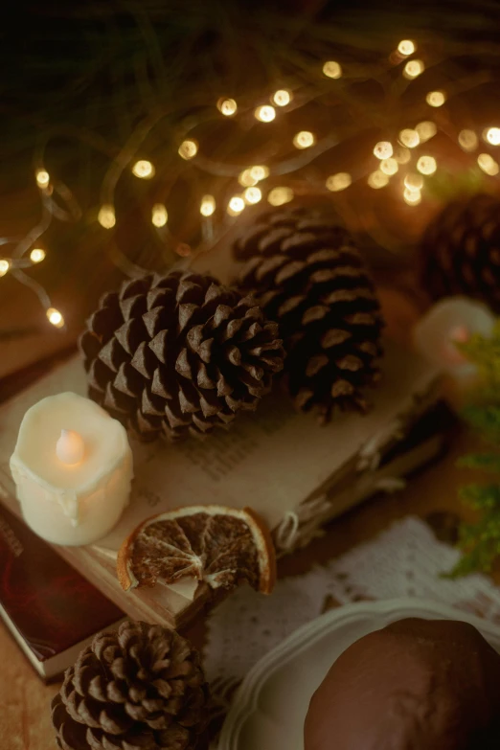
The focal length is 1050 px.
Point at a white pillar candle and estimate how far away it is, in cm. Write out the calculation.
Position in the image: (72, 469)
Edge pixels: (64, 393), (78, 544)
Apparent size = sqrt((78 - 64)^2 + (544 - 393)^2) = 152 px
True size ≈ 6.1 cm
Distance from the camera = focal length * true size / apparent size = 1050 * 6.1 / 152 = 42.1 cm
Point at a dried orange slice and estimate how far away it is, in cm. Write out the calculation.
Position in the image: (199, 549)
Edge pixels: (119, 553), (272, 547)
Apparent size = sqrt((272 - 119)^2 + (553 - 547)^2) = 153 px
True size ≈ 6.3 cm
Distance from the camera = focal length * true size / apparent size = 1050 * 6.3 / 153 = 43.2 cm
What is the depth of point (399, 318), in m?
0.571
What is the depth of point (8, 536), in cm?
45.7
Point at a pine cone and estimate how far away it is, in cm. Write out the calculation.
Position in the image: (315, 306)
Edge pixels: (281, 210), (352, 407)
Apparent size = sqrt((352 - 281)^2 + (407 - 210)^2) = 209 px
True size ≈ 9.2 cm
Distance from the camera = focal length * true size / apparent size = 1050 * 9.2 / 209 = 46.2 cm
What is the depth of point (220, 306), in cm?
41.7
